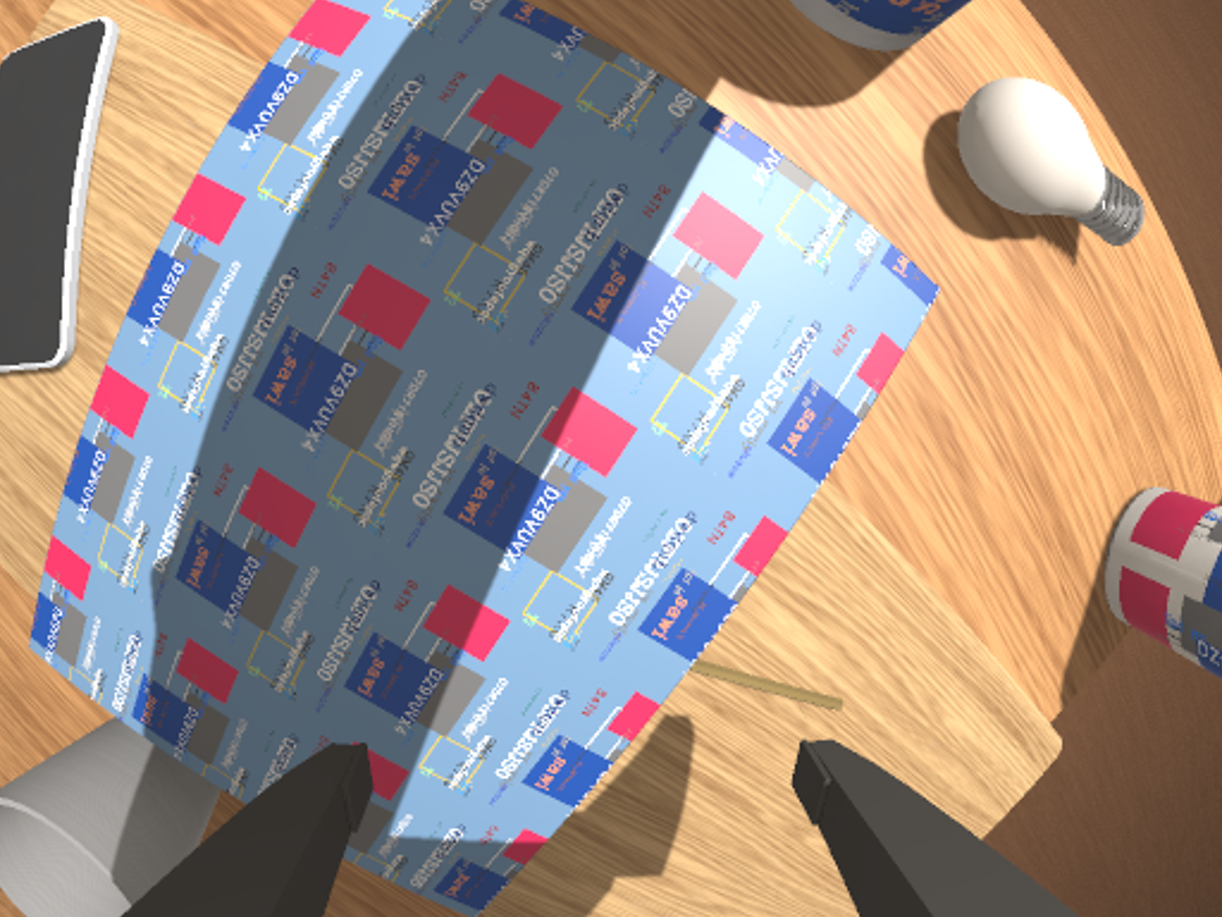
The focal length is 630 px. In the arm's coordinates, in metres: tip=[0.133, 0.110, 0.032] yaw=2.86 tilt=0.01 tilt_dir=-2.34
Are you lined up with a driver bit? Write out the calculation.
Driver bit: pixel (764, 684)
Going straight down, the gripper lands at: (581, 712)
Offset right in the image ≈ 0.068 m
Offset up in the image ≈ -0.014 m (measured in the arm's xy plane; from this camera angle, the point appears above the landing spot)
Image right, in the arm's axes = (cos(yaw), sin(yaw)) = (cos(2.86), sin(2.86)) = (-0.961, 0.278)
Image up, in the arm's axes = (-sin(yaw), cos(yaw)) = (-0.278, -0.961)
Move = offset right * image right + offset up * image up = 0.068 * (-0.961, 0.278) + (-0.014) * (-0.278, -0.961) = (-0.061, 0.032) m
New position = tip + move = (0.133, 0.110) + (-0.061, 0.032) = (0.072, 0.142) m
Length of the move = sqrt((-0.061)^2 + 0.032^2) = 0.069 m
Lined up (within 0.02 m)? 0.069 >= 0.02, so no
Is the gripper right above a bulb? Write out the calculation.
Bulb: pixel (1044, 158)
Going straight down, the gripper lands at: (581, 712)
Offset right in the image ≈ 0.141 m
Offset up in the image ≈ 0.172 m
Image right, in the arm's axes = (cos(yaw), sin(yaw)) = (cos(2.86), sin(2.86)) = (-0.961, 0.278)
Image up, in the arm's axes = (-sin(yaw), cos(yaw)) = (-0.278, -0.961)
Move = offset right * image right + offset up * image up = 0.141 * (-0.961, 0.278) + 0.172 * (-0.278, -0.961) = (-0.183, -0.126) m
New position = tip + move = (0.133, 0.110) + (-0.183, -0.126) = (-0.050, -0.016) m
Length of the move = sqrt((-0.183)^2 + (-0.126)^2) = 0.222 m
Lined up (within 0.02 m)? 0.222 >= 0.02, so no
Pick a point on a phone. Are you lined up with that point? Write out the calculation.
Phone: pixel (34, 201)
Going straight down, the gripper lands at: (581, 712)
Offset right in the image ≈ -0.205 m
Offset up in the image ≈ 0.171 m
Image right, in the arm's axes = (cos(yaw), sin(yaw)) = (cos(2.86), sin(2.86)) = (-0.961, 0.278)
Image up, in the arm's axes = (-sin(yaw), cos(yaw)) = (-0.278, -0.961)
Move = offset right * image right + offset up * image up = -0.205 * (-0.961, 0.278) + 0.171 * (-0.278, -0.961) = (0.149, -0.221) m
New position = tip + move = (0.133, 0.110) + (0.149, -0.221) = (0.282, -0.111) m
Length of the move = sqrt(0.149^2 + (-0.221)^2) = 0.267 m
Lined up (within 0.02 m)? 0.267 >= 0.02, so no
